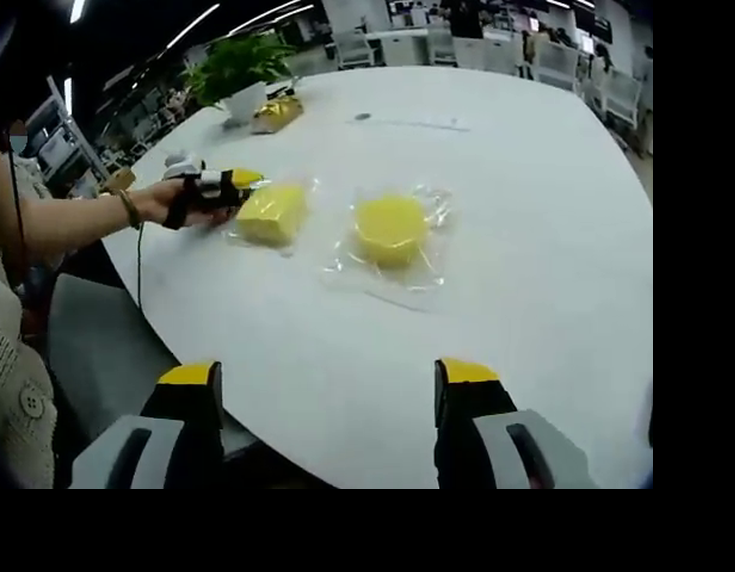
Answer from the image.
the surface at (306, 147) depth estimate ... 51.3 centimetres
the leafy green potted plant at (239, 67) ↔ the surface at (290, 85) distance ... 41.3 centimetres
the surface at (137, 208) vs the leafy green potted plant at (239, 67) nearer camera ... the surface at (137, 208)
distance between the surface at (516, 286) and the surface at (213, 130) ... 113.7 centimetres
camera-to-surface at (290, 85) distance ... 96.8 centimetres
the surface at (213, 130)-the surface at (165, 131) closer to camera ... the surface at (213, 130)
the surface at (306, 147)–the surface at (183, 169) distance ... 25.9 centimetres
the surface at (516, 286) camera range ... 20.3 centimetres
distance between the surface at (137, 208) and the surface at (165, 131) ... 524.5 centimetres
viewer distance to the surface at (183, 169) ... 37.2 centimetres
